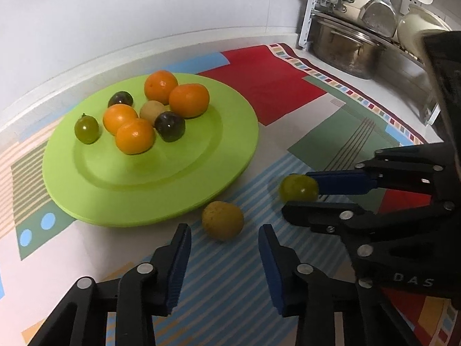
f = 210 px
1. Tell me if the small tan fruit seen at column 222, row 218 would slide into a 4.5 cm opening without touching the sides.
yes
